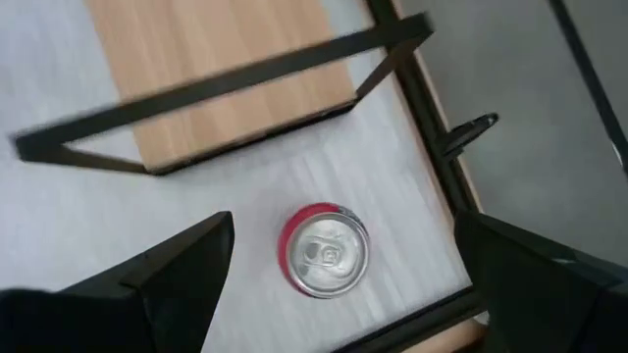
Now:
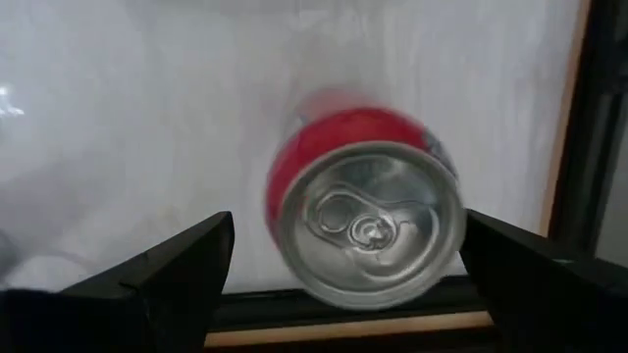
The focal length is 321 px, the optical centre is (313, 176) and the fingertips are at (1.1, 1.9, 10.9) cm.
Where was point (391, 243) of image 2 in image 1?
[339, 261]
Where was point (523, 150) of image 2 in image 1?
[423, 209]
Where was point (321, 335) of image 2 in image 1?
out of view
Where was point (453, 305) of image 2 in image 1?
[438, 324]
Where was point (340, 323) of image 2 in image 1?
out of view
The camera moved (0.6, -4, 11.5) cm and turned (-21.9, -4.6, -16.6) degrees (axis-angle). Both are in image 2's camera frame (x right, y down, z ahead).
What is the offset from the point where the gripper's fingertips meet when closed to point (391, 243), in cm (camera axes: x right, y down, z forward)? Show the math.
Same point in image 1: (339, 261)
Lens distortion: small
With the camera's turn undone = (339, 261) rotated by (21.9, 4.6, 16.6) degrees = (357, 146)
Disparity in y = 146 − 243 = -97 px
Pixels from centre = 146 − 176 = -30 px
Depth = (focal length × move down − pixels from centre × move ahead) ÷ disparity = (321 × (-4) − (-30) × 11.5) ÷ (-97) = (-1284 − (-345)) ÷ (-97) = -939 ÷ (-97) = 9.7 cm
Right of the camera = (x − centre x) × depth ÷ focal length = (391 − 313) × 9.7 ÷ 321 = 2.4 cm
Down from the camera = (y − centre y) × depth ÷ focal length = (243 − 176) × 9.7 ÷ 321 = 2.0 cm
Offset = (right, down, depth) − fingertips = (2.4, 2.0, 9.7) − (1.1, 1.9, 10.9) = (1.3, 0.1, -1.2) cm
Between the fingers? yes
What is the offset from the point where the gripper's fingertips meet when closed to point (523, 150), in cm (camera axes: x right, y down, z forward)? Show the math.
Same point in image 1: (423, 209)
Lens distortion: small
With the camera's turn undone = (423, 209) rotated by (21.9, 4.6, 16.6) degrees = (458, 121)
Disparity in x = 458 − 523 = -65 px
Pixels from centre = 458 − 313 = 145 px
Depth = (focal length × move right − pixels from centre × move ahead) ÷ disparity = (321 × 0.6 − 145 × 11.5) ÷ (-65) = (192.6 − 1667.5) ÷ (-65) = -1474.9 ÷ (-65) = 22.7 cm
Right of the camera ≈ 15.0 cm
Down from the camera ≈ -1.8 cm
Offset = (right, down, depth) − fingertips = (15.0, -1.8, 22.7) − (1.1, 1.9, 10.9) = (13.9, -3.7, 11.8) cm
Between the fingers? no
